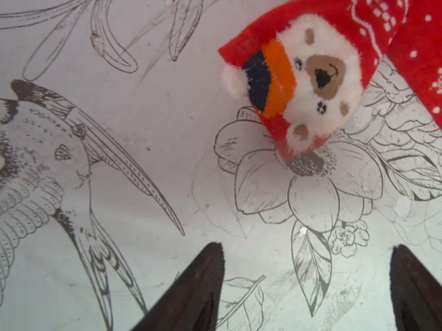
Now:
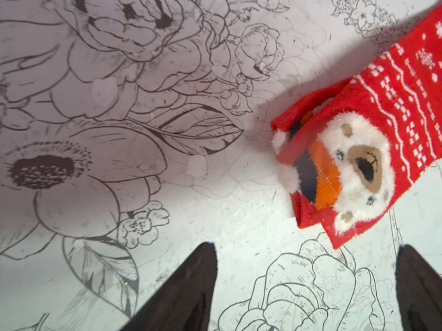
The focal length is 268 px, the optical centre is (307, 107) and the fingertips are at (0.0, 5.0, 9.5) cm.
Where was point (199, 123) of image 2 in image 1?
[416, 169]
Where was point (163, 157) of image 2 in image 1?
[381, 186]
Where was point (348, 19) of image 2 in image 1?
out of view
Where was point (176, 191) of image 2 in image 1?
[380, 221]
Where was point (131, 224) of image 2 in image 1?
[341, 233]
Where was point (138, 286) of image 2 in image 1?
[327, 289]
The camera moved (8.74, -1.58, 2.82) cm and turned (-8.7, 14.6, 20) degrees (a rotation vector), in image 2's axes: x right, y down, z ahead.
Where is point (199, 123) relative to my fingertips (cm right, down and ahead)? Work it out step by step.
Match in image 1: (416, 169)
Lens distortion: small
Corrected for the turn = (416, 169) rotated by (8.7, -14.6, -20) degrees = (349, 99)
Shift in x = 349 − 199 = 150 px
Pixels from centre = 349 − 307 = 42 px
Depth = (focal length × move right − pixels from centre × move ahead) / shift = (268 × 8.74 − 42 × 2.82) / 150 = (2342.32 − 118.44) / 150 = 2223.88 / 150 = 14.8 cm
Right of the camera = (x − centre x) × depth / focal length = (199 − 307) × 14.8 / 268 = -6.0 cm
Down from the camera = (y − centre y) × depth / focal length = (123 − 107) × 14.8 / 268 = 0.9 cm
From the fingertips = (right, down, depth) − fingertips = (-6.0, 0.9, 14.8) − (0.0, 5.0, 9.5) = (-6.0, -4.1, 5.3) cm
Between the fingers? no
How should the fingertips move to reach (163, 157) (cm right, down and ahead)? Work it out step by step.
Match in image 1: (381, 186)
Lens distortion: small
Corrected for the turn = (381, 186) rotated by (8.7, -14.6, -20) degrees = (325, 125)
Shift in x = 325 − 163 = 162 px
Pixels from centre = 325 − 307 = 18 px
Depth = (focal length × move right − pixels from centre × move ahead) / shift = (268 × 8.74 − 18 × 2.82) / 162 = (2342.32 − 50.76) / 162 = 2291.56 / 162 = 14.1 cm
Right of the camera ≈ -7.6 cm
Down from the camera ≈ 2.4 cm
From the fingertips = (right, down, depth) − fingertips = (-7.6, 2.4, 14.1) − (0.0, 5.0, 9.5) = (-7.6, -2.6, 4.6) cm
Between the fingers? no
